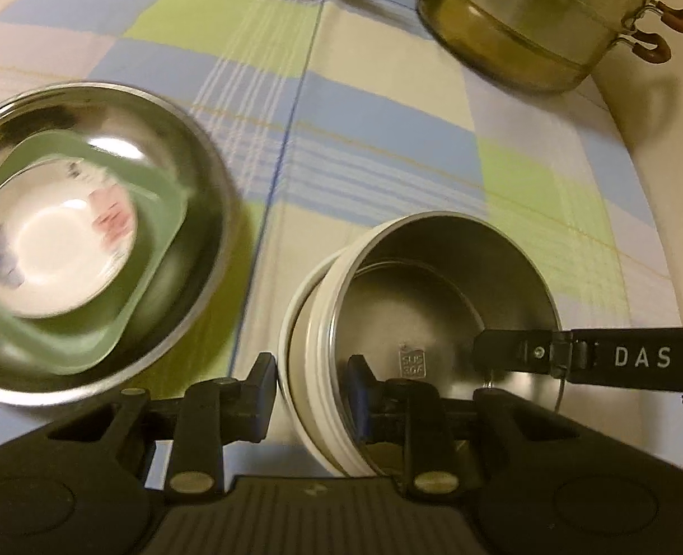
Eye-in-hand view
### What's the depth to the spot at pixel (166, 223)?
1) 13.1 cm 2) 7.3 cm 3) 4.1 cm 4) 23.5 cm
4) 23.5 cm

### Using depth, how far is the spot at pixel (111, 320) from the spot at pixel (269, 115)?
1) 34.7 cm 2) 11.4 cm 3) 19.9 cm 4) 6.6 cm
3) 19.9 cm

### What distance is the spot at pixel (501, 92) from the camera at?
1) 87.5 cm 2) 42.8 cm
2) 42.8 cm

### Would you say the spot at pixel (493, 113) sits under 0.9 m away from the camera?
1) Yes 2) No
1) Yes

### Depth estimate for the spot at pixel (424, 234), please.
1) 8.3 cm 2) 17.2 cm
2) 17.2 cm

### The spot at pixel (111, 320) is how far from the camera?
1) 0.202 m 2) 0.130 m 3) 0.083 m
1) 0.202 m

